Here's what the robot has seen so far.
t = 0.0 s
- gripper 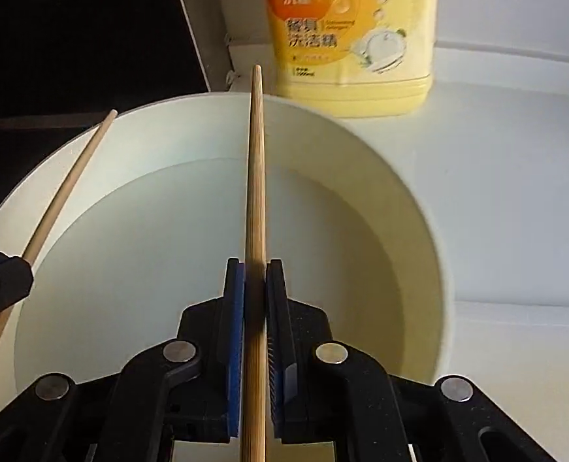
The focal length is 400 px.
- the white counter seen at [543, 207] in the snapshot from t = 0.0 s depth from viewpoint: 27.2 centimetres
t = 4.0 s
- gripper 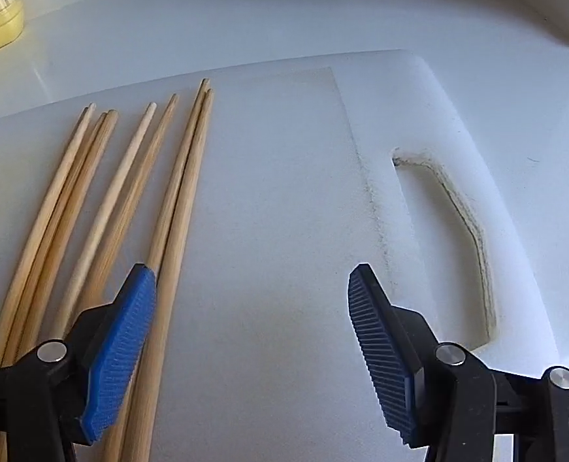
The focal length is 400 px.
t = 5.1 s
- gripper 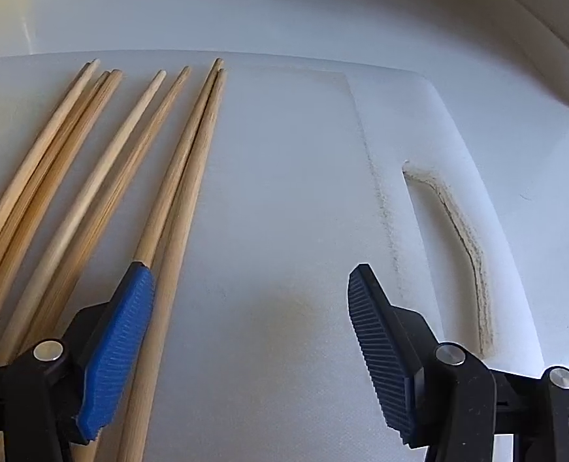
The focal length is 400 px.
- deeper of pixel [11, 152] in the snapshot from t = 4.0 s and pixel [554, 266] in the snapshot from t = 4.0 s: pixel [11, 152] in the snapshot from t = 4.0 s
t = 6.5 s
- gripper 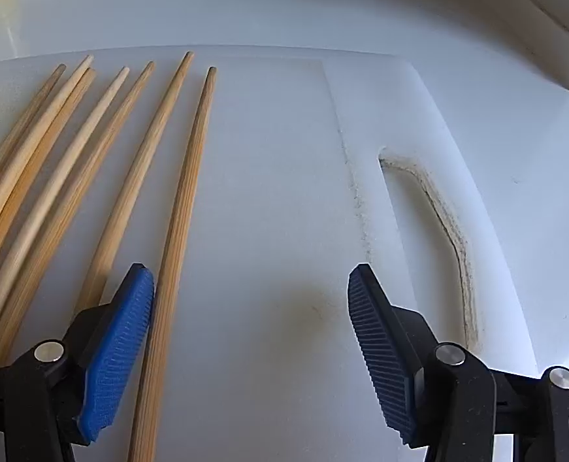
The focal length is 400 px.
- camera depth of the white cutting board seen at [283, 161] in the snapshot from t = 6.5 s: 16.6 centimetres
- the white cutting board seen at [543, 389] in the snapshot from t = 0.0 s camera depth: 19.2 centimetres
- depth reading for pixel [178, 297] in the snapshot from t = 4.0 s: 15.1 centimetres
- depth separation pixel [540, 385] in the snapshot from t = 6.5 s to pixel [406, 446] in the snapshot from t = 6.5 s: 3.6 centimetres
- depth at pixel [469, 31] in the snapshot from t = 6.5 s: 29.5 centimetres
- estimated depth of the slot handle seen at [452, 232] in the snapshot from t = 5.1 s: 16.7 centimetres
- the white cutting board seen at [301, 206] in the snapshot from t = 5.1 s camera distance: 16.2 centimetres
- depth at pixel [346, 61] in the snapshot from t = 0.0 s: 29.5 centimetres
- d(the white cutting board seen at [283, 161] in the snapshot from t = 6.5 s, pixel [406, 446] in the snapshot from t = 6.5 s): 11.9 centimetres
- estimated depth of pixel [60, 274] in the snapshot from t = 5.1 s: 12.4 centimetres
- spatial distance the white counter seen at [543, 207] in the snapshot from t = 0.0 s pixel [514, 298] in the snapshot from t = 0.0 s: 8.8 centimetres
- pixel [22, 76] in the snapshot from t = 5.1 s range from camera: 19.5 centimetres
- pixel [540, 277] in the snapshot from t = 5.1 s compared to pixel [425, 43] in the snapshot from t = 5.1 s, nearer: pixel [540, 277] in the snapshot from t = 5.1 s
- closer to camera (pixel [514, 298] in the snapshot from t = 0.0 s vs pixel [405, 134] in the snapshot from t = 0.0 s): pixel [514, 298] in the snapshot from t = 0.0 s
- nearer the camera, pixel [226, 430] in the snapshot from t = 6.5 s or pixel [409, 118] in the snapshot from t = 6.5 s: pixel [226, 430] in the snapshot from t = 6.5 s
